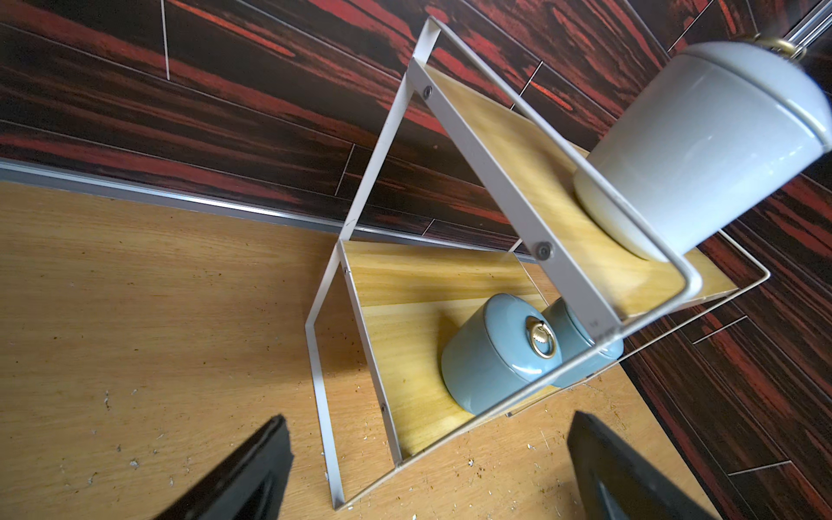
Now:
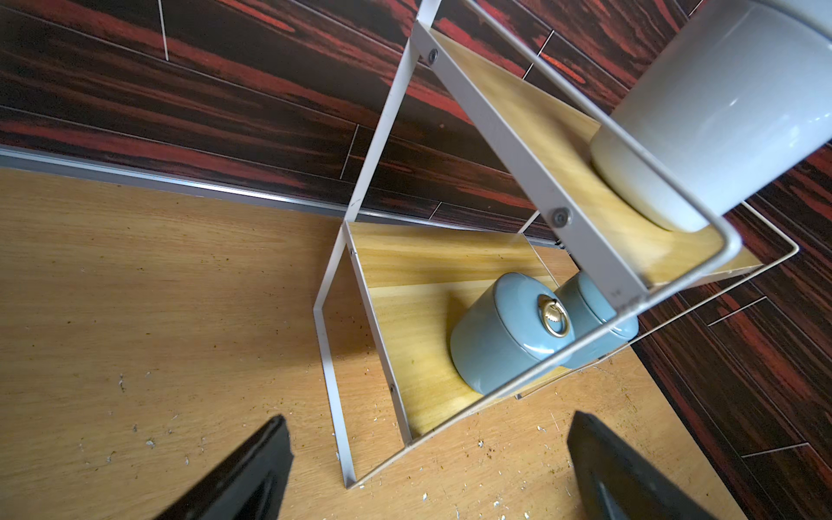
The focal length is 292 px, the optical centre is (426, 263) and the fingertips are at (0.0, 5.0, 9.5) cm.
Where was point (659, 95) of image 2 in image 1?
[637, 134]
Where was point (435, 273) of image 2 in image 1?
[427, 292]
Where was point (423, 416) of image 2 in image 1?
[413, 436]
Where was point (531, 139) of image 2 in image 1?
[517, 174]
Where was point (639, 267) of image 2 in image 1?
[614, 300]
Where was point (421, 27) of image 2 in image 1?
[417, 64]
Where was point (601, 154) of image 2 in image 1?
[582, 189]
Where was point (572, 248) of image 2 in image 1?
[554, 280]
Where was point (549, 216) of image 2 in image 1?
[533, 249]
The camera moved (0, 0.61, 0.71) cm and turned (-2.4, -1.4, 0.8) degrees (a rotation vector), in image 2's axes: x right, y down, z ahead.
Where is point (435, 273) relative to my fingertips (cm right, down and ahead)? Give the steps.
In image 1: (427, 292)
Lens distortion: small
With the camera's turn undone = (427, 292) rotated by (2.4, 1.4, -0.8) degrees = (434, 280)
Shift in y = 280 − 273 = 7 px, too small to triangulate
Depth by eye ≈ 31.5 cm
Right of the camera = (x − centre x) × depth ÷ focal length = (435 − 426) × 31.5 ÷ 292 = 1.0 cm
Down from the camera = (y − centre y) × depth ÷ focal length = (273 − 263) × 31.5 ÷ 292 = 1.1 cm
From the fingertips = (right, down, depth) − fingertips = (1.0, 1.1, 31.5) − (0.0, 5.0, 9.5) = (1.0, -3.9, 22.0) cm
Would closing now pinch that exact spot? no
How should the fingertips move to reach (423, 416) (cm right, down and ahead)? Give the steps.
In image 1: (413, 436)
Lens distortion: small
With the camera's turn undone = (413, 436) rotated by (2.4, 1.4, -0.8) degrees = (423, 420)
Shift in y = 420 − 416 = 4 px, too small to triangulate
Depth by eye ≈ 21.4 cm
Right of the camera ≈ -0.2 cm
Down from the camera ≈ 10.5 cm
From the fingertips = (right, down, depth) − fingertips = (-0.2, 10.5, 21.4) − (0.0, 5.0, 9.5) = (-0.2, 5.5, 11.9) cm
Would closing now pinch that exact spot? no
